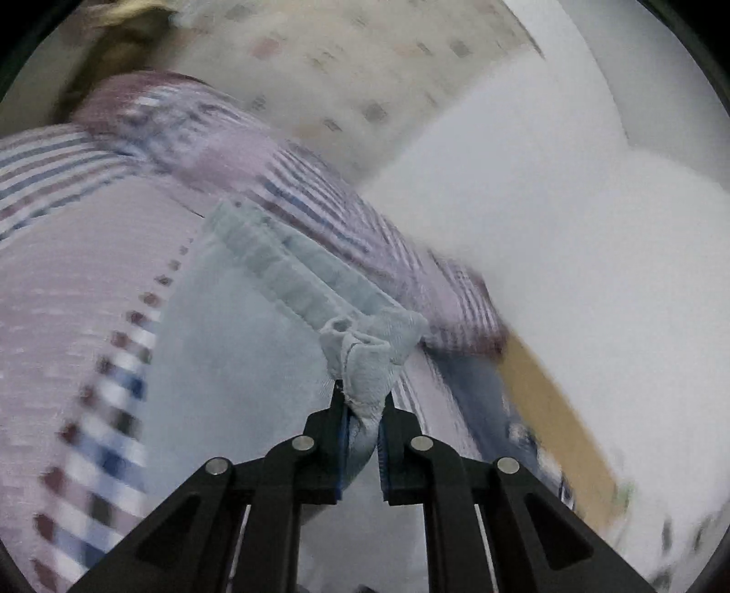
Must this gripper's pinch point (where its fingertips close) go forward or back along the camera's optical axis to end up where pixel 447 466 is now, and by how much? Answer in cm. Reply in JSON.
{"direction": "back", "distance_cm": 6.5}

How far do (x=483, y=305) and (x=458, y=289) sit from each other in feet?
0.52

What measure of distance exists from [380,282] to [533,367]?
905mm

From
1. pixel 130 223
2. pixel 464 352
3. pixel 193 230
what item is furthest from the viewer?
pixel 464 352

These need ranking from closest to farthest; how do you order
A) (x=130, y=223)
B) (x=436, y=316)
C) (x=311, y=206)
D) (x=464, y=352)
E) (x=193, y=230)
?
(x=130, y=223) < (x=193, y=230) < (x=311, y=206) < (x=436, y=316) < (x=464, y=352)

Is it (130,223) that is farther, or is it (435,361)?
(435,361)

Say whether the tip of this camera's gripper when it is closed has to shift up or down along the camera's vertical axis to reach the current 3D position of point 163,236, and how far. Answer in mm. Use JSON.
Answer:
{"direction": "up", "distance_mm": 179}

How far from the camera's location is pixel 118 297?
266 mm

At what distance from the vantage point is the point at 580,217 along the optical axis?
4.294 feet

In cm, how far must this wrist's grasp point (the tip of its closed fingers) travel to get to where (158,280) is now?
38.1

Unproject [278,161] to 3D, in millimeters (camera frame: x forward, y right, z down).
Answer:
(652, -218, -413)

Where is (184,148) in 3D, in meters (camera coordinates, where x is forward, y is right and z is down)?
(0.495, -0.425, -0.408)

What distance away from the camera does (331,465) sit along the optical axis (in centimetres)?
7.2

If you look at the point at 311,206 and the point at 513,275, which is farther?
the point at 513,275

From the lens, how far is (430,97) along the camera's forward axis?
0.94m

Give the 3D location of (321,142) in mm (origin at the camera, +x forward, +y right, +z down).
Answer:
(996, -154, -716)

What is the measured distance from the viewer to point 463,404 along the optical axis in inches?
40.36

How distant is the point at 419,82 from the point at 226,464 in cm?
136.7

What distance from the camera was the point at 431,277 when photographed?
40.54 inches

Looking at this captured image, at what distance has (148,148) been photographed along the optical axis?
1.454 feet

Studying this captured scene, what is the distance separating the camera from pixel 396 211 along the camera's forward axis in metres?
1.23

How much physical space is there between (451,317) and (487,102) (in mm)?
1064

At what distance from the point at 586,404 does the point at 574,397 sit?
0.08 meters

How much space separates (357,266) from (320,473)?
801 millimetres

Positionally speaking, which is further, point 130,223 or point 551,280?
point 551,280

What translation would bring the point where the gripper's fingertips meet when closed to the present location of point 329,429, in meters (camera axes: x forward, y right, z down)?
(-0.045, -0.010, 0.002)

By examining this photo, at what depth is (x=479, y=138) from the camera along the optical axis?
1.06 m
